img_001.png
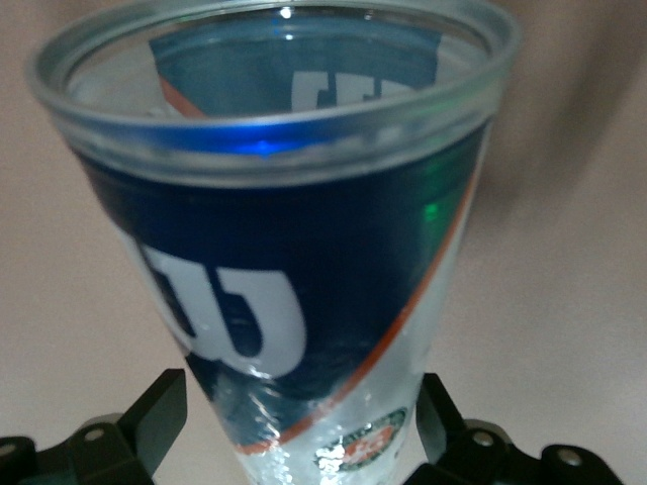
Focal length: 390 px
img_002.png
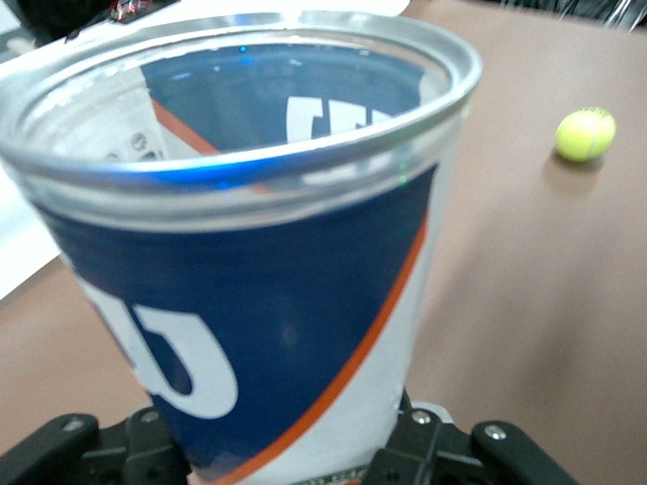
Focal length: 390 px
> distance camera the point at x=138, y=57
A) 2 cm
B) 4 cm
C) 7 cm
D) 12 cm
D
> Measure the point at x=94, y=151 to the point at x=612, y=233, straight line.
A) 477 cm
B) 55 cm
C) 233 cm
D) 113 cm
B
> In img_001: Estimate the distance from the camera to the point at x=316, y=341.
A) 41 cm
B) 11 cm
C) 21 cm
B
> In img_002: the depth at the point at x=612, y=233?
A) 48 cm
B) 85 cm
A
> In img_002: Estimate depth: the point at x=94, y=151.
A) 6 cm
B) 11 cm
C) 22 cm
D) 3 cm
B
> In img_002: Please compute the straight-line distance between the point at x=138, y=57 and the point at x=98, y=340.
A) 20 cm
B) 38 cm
B
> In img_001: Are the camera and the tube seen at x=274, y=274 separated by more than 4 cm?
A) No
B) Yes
B
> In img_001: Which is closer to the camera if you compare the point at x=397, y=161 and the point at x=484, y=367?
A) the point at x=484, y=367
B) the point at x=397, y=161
B
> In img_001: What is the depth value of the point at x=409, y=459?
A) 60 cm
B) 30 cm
B
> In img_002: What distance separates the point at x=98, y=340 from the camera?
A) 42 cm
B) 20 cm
A
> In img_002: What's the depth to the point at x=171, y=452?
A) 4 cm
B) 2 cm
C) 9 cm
C
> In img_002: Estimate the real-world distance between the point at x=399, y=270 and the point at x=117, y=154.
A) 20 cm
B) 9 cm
B
